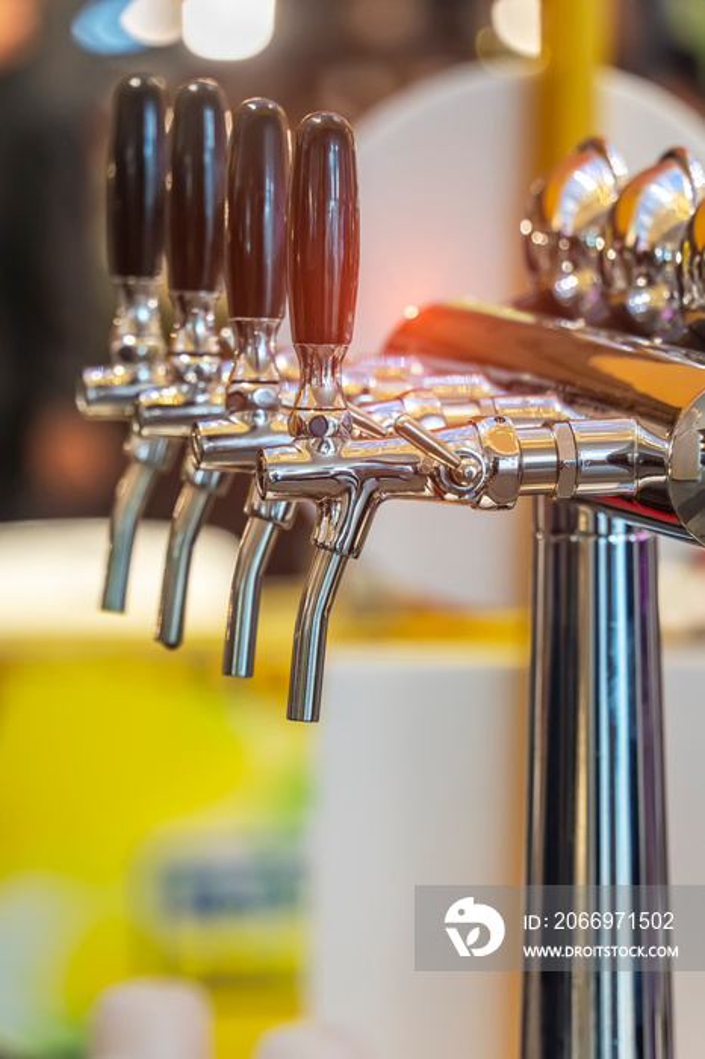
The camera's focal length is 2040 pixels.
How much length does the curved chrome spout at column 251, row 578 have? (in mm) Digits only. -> 70
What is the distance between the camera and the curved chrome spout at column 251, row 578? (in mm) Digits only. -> 805
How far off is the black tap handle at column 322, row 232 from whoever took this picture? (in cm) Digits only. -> 73
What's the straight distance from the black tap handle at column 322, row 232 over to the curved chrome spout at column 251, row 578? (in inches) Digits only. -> 6
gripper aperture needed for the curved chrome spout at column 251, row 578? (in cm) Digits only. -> 1
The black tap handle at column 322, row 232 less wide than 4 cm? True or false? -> True
